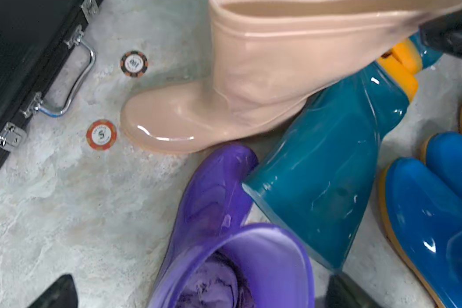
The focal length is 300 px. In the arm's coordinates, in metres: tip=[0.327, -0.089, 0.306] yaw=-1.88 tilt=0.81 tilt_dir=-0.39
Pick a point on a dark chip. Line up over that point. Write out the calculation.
Dark chip: pixel (134, 63)
Where the gripper would land: (185, 240)
Error right in the picture ≈ -0.079 m
Error up in the picture ≈ 0.231 m
Picture right, in the arm's axes = (cos(yaw), sin(yaw)) = (cos(-1.88), sin(-1.88)) = (-0.304, -0.953)
Picture up, in the arm's axes = (-sin(yaw), cos(yaw)) = (0.953, -0.304)
Move = error right × picture right + error up × picture up = -0.079 × (-0.304, -0.953) + 0.231 × (0.953, -0.304) = (0.244, 0.005) m
Goal = tip + move = (0.327, -0.089) + (0.244, 0.005) = (0.571, -0.084) m
Distance to move = √(0.244² + 0.005²) = 0.244 m
Lined up before the move (within 0.02 m)? 0.244 ≥ 0.02, so no
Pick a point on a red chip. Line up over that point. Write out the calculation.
Red chip: pixel (100, 133)
Where the gripper would land: (185, 240)
Error right in the picture ≈ -0.118 m
Error up in the picture ≈ 0.129 m
Picture right, in the arm's axes = (cos(yaw), sin(yaw)) = (cos(-1.88), sin(-1.88)) = (-0.304, -0.953)
Picture up, in the arm's axes = (-sin(yaw), cos(yaw)) = (0.953, -0.304)
Move = error right × picture right + error up × picture up = -0.118 × (-0.304, -0.953) + 0.129 × (0.953, -0.304) = (0.159, 0.073) m
Goal = tip + move = (0.327, -0.089) + (0.159, 0.073) = (0.486, -0.016) m
Distance to move = √(0.159² + 0.073²) = 0.175 m
Lined up before the move (within 0.02 m)? 0.175 ≥ 0.02, so no
